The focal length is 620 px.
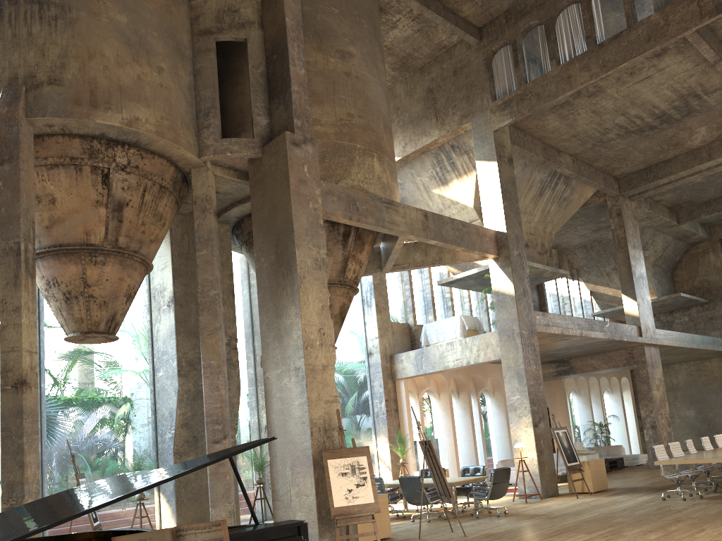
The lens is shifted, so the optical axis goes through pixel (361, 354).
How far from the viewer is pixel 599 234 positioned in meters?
24.3

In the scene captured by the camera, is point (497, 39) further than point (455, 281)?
No

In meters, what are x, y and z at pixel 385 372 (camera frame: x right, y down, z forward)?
(0.69, 0.52, 17.67)

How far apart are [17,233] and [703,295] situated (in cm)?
2679

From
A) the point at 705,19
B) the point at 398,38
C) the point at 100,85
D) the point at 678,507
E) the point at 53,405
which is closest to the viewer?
the point at 100,85

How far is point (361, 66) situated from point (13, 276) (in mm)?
8095

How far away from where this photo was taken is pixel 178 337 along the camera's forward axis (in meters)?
11.6

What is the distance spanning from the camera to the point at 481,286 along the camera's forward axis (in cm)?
1959

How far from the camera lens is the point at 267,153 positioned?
9.96 meters

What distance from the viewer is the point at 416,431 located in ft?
181

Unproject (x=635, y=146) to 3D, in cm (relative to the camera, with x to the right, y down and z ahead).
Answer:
(798, -603, 1800)

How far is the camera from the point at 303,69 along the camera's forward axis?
10106mm

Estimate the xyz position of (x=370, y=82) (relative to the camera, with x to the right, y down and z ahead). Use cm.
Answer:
(20, -560, 1277)

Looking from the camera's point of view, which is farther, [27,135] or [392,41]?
[392,41]

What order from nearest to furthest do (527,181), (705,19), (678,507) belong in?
(678,507) → (705,19) → (527,181)

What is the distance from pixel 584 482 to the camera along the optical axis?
552 inches

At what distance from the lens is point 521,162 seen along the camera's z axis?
17502 mm

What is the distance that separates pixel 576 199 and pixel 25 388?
17.5 m

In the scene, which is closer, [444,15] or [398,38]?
[444,15]

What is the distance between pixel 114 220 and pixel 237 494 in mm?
5758

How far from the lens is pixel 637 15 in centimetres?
1882

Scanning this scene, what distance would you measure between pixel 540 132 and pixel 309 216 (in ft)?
31.7

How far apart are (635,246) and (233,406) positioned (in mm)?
14785
